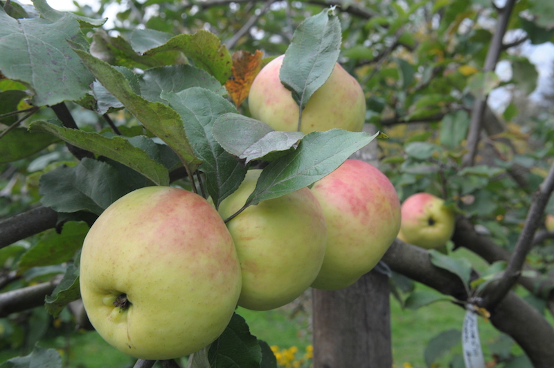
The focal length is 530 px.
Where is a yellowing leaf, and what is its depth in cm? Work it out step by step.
Position in the image: (243, 75)
Endpoints: (235, 104), (256, 50)
Size in pixels = √((256 − 235)² + (104 − 50)²) = 58 px
Real size ≈ 4.0 cm
Distance = focal length × real size ÷ size in pixels = 530 × 4.0 ÷ 58 = 36.6 cm
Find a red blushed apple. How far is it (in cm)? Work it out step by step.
Position in the image: (355, 222)
Endpoints: (343, 287), (365, 162)
Size in pixels = √((365 − 343)² + (287 − 162)²) = 127 px
Real size ≈ 7.6 cm
Distance = focal length × real size ÷ size in pixels = 530 × 7.6 ÷ 127 = 31.7 cm
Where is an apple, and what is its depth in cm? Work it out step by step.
Position in the image: (160, 274)
Endpoints: (158, 358), (160, 186)
Size in pixels = √((160 − 158)² + (358 − 186)²) = 172 px
Real size ≈ 7.6 cm
Distance = focal length × real size ÷ size in pixels = 530 × 7.6 ÷ 172 = 23.4 cm
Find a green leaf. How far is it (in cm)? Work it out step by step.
Position in the image: (111, 148)
Endpoints: (33, 122), (167, 172)
Size in pixels = √((167 − 33)² + (172 − 122)²) = 143 px
Real size ≈ 6.7 cm
Distance = focal length × real size ÷ size in pixels = 530 × 6.7 ÷ 143 = 24.8 cm
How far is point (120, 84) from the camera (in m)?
0.220
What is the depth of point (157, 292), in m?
0.229
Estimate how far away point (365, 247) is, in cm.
31.4
